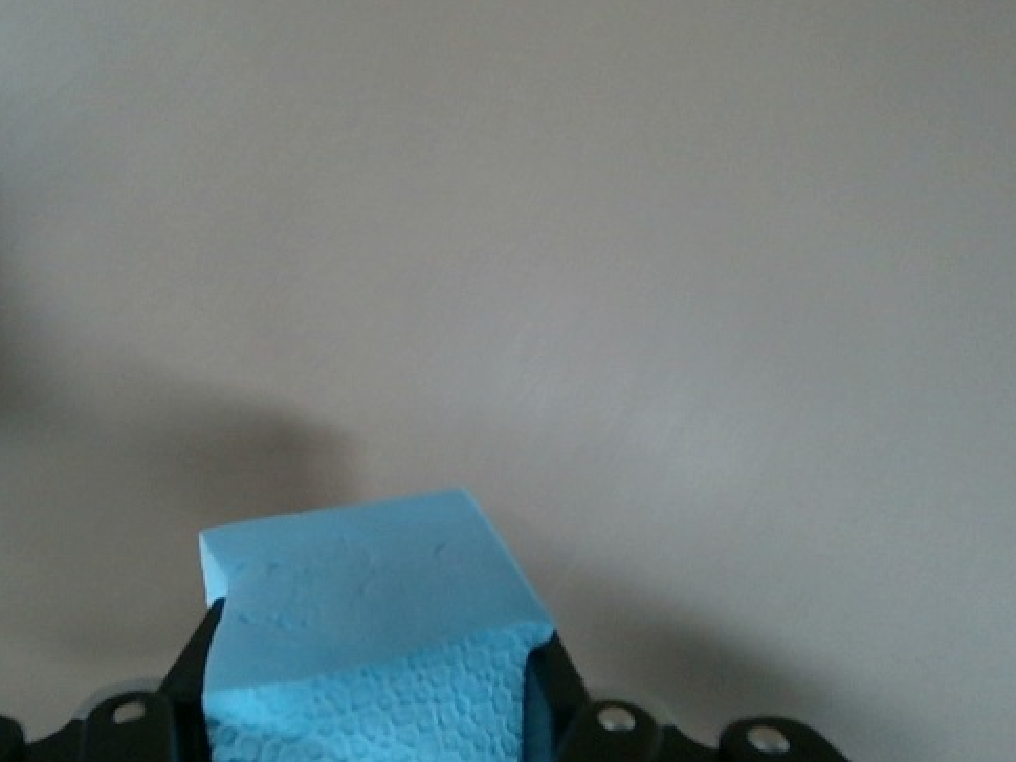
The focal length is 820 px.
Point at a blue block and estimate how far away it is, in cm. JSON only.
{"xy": [380, 629], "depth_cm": 13.0}
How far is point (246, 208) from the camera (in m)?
0.21
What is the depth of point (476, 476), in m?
0.24
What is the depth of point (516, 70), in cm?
22.6
